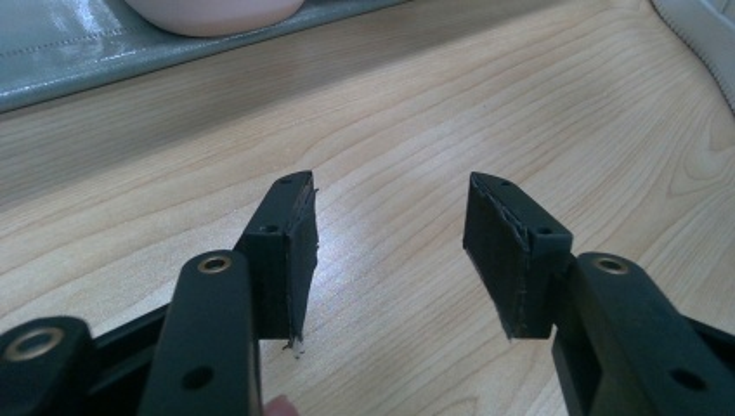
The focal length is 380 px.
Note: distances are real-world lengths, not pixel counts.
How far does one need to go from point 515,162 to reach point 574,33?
0.16m

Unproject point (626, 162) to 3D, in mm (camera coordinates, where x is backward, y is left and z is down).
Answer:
(-224, -157, -27)

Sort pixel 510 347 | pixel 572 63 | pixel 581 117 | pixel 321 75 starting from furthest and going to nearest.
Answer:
pixel 572 63, pixel 581 117, pixel 321 75, pixel 510 347

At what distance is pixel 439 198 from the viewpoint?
0.587ft

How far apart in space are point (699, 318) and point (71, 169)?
0.29 m

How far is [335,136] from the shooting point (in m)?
0.18

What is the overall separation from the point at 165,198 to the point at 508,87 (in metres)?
0.20

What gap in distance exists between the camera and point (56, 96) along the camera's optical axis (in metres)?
0.16

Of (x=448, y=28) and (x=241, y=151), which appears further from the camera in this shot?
(x=448, y=28)

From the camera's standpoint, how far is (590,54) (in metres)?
0.28

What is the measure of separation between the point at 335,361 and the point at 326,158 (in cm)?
8.9

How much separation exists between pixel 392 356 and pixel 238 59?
162 mm

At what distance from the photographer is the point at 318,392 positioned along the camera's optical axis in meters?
0.13

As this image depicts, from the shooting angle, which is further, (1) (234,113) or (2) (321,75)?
(2) (321,75)

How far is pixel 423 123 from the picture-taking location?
20.1 centimetres

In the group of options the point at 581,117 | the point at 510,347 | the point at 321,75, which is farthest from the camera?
the point at 581,117

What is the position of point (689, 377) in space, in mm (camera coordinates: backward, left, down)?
(-50, -43, 23)

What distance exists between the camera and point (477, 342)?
0.15m

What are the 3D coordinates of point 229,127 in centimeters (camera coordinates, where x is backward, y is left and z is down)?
(-17.2, 6.3, -3.7)

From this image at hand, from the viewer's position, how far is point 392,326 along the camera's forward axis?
5.66 inches

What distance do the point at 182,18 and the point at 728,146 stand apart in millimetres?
348

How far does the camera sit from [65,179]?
5.65 inches

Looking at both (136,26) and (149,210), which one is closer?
(149,210)
